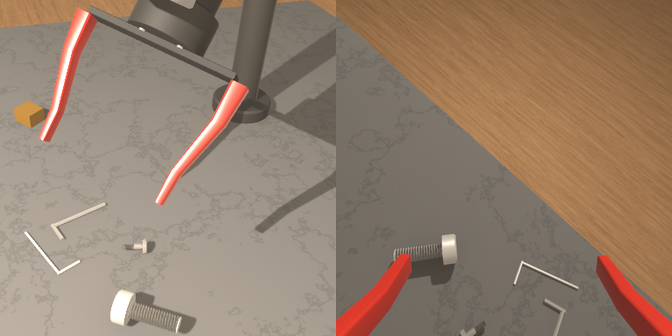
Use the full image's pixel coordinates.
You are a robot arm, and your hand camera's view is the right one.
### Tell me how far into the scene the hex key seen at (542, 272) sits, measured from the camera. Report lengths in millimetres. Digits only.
278

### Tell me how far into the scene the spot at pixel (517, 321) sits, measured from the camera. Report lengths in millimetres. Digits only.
255

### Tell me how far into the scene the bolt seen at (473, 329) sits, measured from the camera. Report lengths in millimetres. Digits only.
237

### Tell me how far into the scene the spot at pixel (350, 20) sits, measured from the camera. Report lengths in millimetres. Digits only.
1641

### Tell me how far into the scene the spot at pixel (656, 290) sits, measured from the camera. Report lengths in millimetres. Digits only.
1184

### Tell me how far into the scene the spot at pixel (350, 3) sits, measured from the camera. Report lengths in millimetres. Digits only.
1713

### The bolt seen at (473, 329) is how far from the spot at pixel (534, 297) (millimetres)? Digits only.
72

